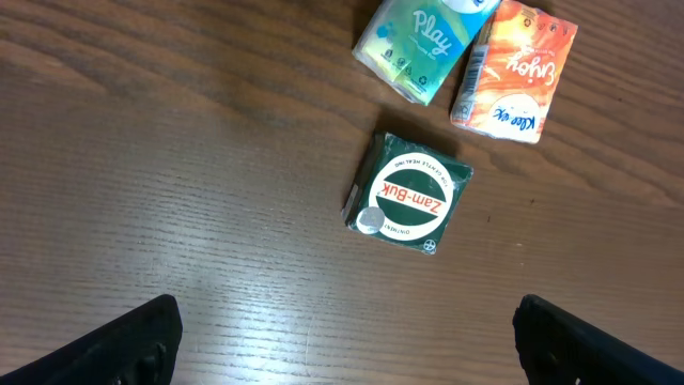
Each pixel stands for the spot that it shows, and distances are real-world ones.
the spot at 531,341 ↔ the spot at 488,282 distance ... 20.1 cm.
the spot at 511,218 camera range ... 26.3 cm.
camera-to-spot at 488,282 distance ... 27.2 cm.
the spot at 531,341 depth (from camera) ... 8.6 cm.
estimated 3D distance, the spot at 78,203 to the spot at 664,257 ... 45.9 cm.
